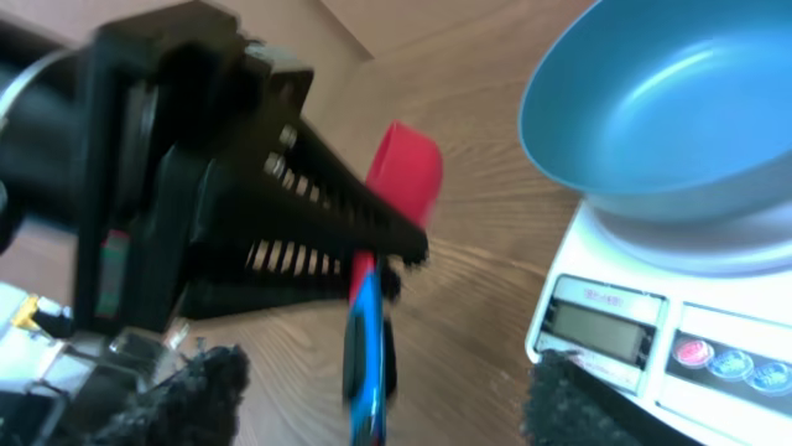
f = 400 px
Report fingertip-to-white scale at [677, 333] range.
Answer: ~0.186m
